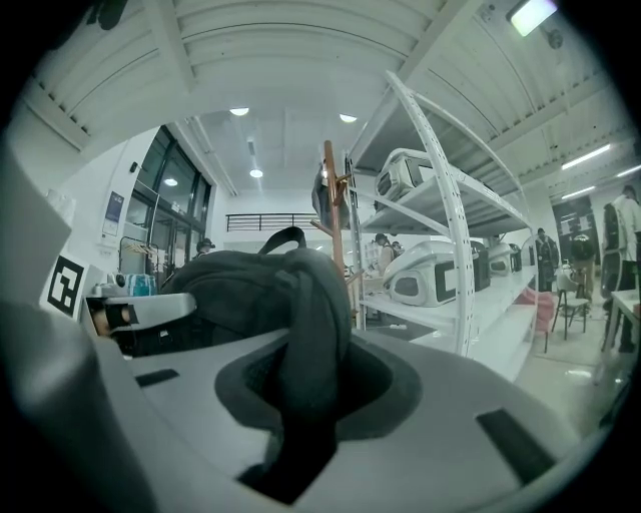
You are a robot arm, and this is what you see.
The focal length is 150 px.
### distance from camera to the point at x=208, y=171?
403.0 centimetres.

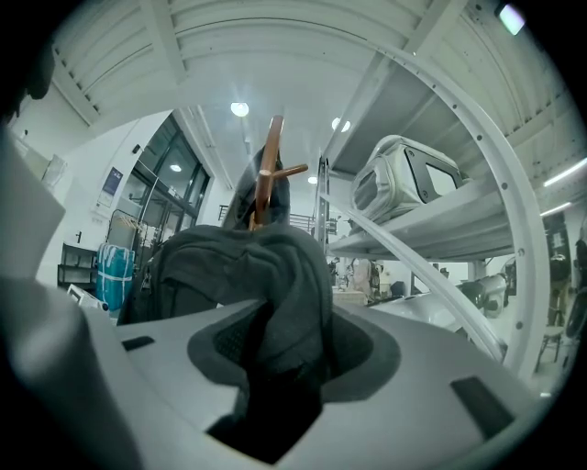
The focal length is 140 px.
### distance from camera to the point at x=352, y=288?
202.5 centimetres.

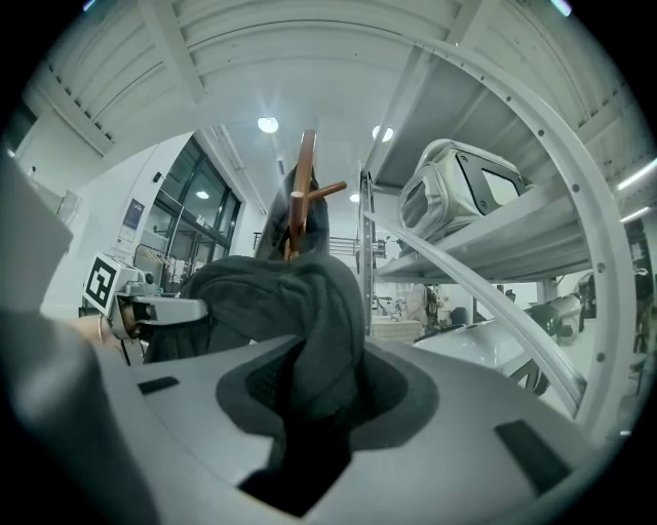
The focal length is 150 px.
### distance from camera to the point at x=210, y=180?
372.0 centimetres.

